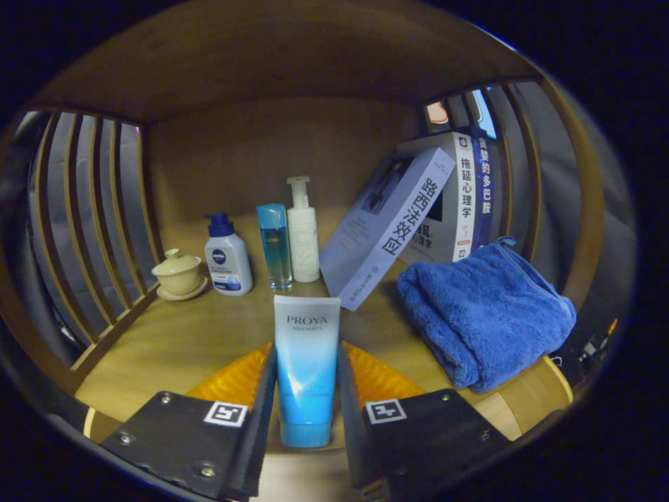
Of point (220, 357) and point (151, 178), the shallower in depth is point (220, 357).
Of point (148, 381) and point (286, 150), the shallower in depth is point (148, 381).
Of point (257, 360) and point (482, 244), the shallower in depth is point (257, 360).
